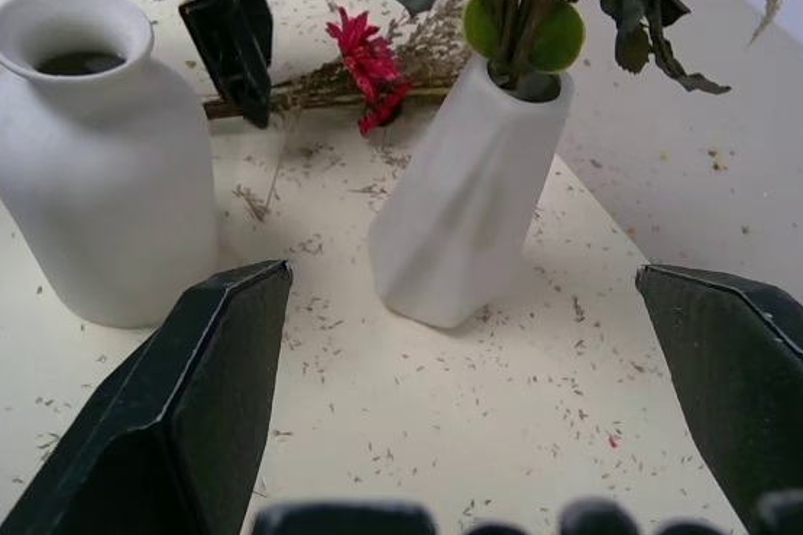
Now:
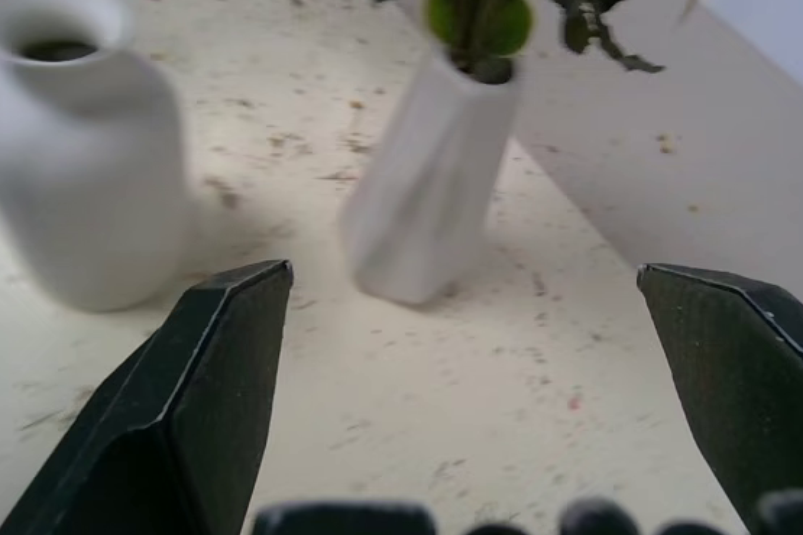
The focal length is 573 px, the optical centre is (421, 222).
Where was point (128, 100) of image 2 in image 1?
[152, 114]
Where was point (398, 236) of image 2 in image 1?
[431, 258]
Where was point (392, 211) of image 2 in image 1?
[426, 232]
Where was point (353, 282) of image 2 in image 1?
[383, 302]
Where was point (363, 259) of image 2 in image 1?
[394, 279]
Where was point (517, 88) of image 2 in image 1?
[563, 107]
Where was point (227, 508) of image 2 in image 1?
on the gripper
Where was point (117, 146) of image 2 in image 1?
[140, 162]
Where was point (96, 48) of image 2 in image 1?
[121, 59]
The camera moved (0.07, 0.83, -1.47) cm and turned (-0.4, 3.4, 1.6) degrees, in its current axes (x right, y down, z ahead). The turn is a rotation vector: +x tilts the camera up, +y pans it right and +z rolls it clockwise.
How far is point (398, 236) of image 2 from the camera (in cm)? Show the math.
In image 1: (431, 258)
Lens distortion: small
Corrected for the turn = (431, 258) rotated by (0.4, -3.4, -1.6) degrees = (398, 254)
Shift in y = 254 − 236 = 18 px
Pixels from centre = 254 − 222 = 32 px
Depth = (focal length × move down − pixels from centre × move ahead) / shift = (573 × 0.83 − 32 × (-1.47)) / 18 = (475.59 − (-47.04)) / 18 = 522.63 / 18 = 29.0 cm
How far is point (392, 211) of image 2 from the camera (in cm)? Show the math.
In image 1: (426, 232)
Lens distortion: small
Corrected for the turn = (426, 232) rotated by (0.4, -3.4, -1.6) degrees = (392, 228)
Shift in y = 228 − 211 = 17 px
Pixels from centre = 228 − 222 = 6 px
Depth = (focal length × move down − pixels from centre × move ahead) / shift = (573 × 0.83 − 6 × (-1.47)) / 17 = (475.59 − (-8.82)) / 17 = 484.41 / 17 = 28.5 cm
